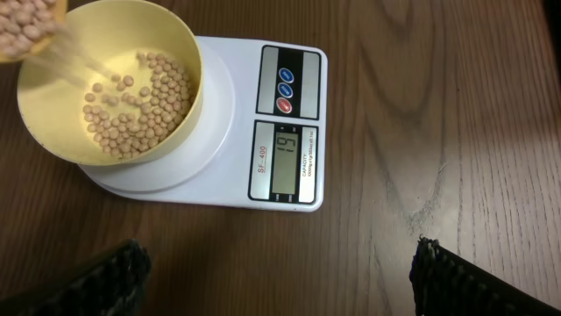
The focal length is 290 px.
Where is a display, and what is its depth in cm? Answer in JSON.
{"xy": [285, 140], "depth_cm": 24.4}
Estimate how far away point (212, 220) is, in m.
0.246
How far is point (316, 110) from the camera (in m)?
0.255
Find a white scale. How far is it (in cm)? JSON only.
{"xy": [246, 162], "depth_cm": 23.6}
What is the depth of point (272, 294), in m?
0.232
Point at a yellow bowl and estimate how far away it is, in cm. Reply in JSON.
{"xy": [119, 27], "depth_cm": 21.5}
